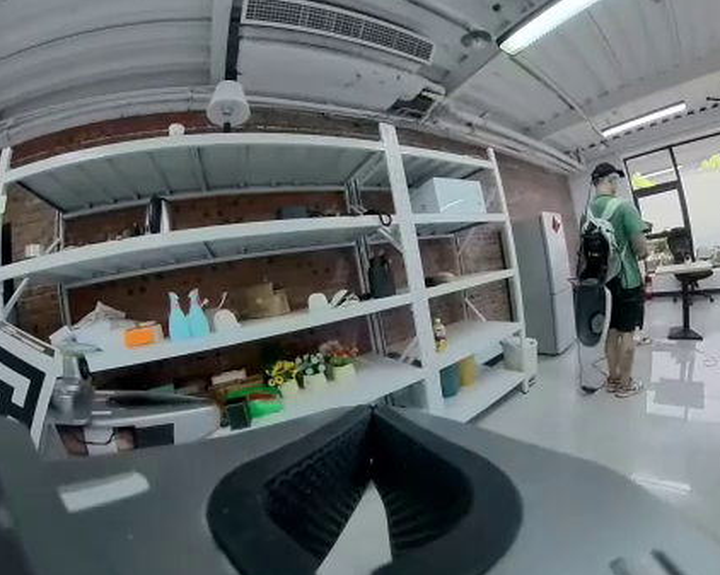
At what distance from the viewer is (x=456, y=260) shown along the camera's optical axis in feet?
6.985

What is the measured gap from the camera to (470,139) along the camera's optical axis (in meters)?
2.266

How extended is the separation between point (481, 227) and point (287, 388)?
2.278 metres

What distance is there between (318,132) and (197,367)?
1.759m

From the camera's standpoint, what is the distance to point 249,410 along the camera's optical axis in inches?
37.84

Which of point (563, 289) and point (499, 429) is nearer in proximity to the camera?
point (499, 429)

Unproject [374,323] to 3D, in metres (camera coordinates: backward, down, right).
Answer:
(-1.734, 0.244, 0.097)

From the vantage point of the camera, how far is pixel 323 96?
1.579 m

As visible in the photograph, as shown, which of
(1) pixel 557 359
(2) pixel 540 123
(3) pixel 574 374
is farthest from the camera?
(2) pixel 540 123

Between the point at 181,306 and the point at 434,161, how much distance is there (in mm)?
1734

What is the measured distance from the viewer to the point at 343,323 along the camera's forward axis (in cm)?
171.6

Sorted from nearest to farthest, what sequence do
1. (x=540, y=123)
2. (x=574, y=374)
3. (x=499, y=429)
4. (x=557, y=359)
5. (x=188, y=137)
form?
(x=188, y=137), (x=499, y=429), (x=574, y=374), (x=557, y=359), (x=540, y=123)

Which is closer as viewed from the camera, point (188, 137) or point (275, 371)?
point (188, 137)

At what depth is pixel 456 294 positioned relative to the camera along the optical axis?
7.074ft

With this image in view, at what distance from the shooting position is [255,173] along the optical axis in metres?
1.293

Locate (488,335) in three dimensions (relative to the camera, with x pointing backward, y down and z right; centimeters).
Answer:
(-154.1, 31.2, 83.5)

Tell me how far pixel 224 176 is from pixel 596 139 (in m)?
5.135

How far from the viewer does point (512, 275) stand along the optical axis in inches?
63.09

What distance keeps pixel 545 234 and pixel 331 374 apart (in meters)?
2.184

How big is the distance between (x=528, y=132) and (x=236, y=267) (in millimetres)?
3825

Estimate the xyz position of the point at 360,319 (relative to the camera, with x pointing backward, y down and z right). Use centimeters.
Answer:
(-176.8, 22.4, 0.5)

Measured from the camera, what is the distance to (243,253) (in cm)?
140.8

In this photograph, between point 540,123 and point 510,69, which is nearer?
point 510,69
